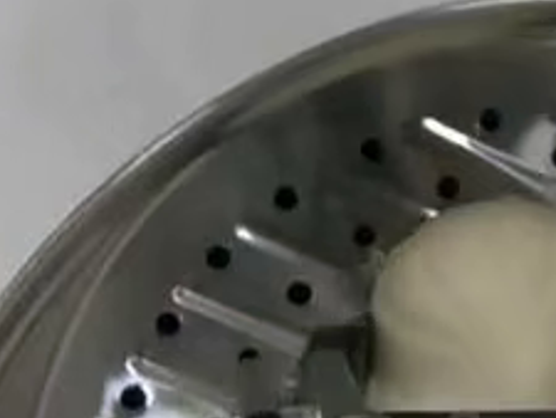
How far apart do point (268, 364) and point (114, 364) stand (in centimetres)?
4.1

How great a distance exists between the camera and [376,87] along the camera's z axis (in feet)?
0.75

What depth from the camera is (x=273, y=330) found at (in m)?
0.24

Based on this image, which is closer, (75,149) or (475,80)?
(475,80)

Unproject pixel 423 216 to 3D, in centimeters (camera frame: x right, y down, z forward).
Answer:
(4.2, 0.2, 23.5)

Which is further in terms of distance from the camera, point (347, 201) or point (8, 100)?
point (8, 100)

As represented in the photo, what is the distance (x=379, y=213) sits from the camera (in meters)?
0.24

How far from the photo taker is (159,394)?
0.804 feet

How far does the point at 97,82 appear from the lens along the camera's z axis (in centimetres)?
38.2

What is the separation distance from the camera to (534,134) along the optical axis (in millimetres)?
230

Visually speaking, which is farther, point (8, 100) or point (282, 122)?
point (8, 100)

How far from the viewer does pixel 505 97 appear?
0.23 metres

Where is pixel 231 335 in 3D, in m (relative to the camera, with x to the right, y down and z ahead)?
(-0.012, 0.035, 0.242)

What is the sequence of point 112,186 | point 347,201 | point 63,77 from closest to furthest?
point 112,186 → point 347,201 → point 63,77

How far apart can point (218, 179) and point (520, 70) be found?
0.09 m

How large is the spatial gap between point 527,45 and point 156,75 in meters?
0.20

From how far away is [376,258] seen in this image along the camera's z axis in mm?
237

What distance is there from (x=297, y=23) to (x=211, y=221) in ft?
0.54

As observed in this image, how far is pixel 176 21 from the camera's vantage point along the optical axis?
0.38 m

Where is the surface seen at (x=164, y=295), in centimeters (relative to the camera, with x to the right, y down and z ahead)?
(-3.0, 2.3, 24.0)

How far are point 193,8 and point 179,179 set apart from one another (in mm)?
166

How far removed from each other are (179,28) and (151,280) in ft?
0.56

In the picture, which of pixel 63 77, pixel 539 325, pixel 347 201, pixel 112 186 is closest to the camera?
pixel 112 186
